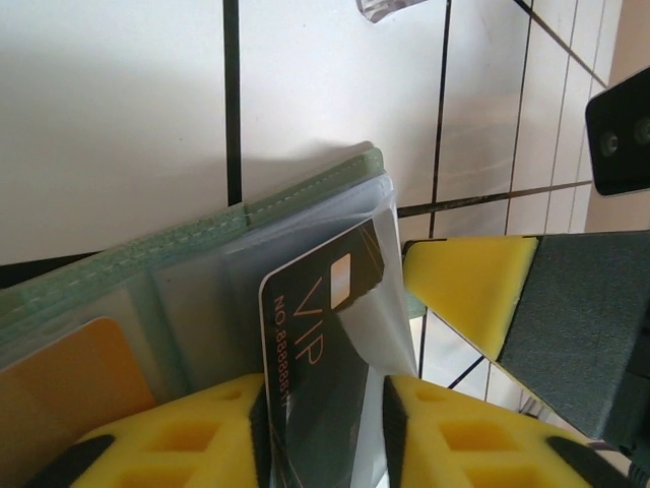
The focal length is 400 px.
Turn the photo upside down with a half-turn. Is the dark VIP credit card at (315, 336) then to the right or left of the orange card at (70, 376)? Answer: left
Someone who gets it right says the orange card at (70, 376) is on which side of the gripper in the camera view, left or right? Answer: left
